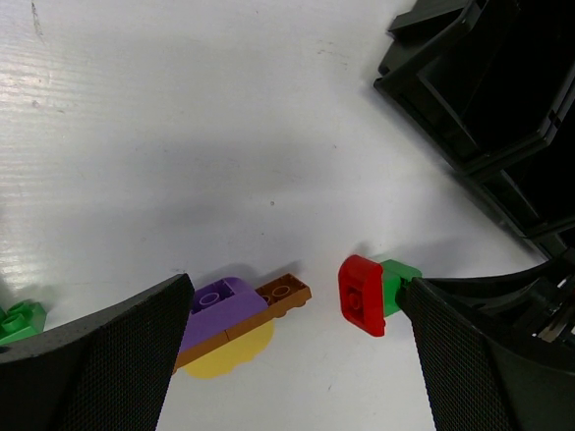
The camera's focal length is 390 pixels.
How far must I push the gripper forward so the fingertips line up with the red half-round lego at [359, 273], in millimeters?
The remaining forward travel before the fingers are even with the red half-round lego at [359, 273] is 86 mm.
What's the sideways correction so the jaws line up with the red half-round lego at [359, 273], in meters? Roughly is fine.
The sideways correction needed to align the end effector with the red half-round lego at [359, 273] is 0.04 m right.
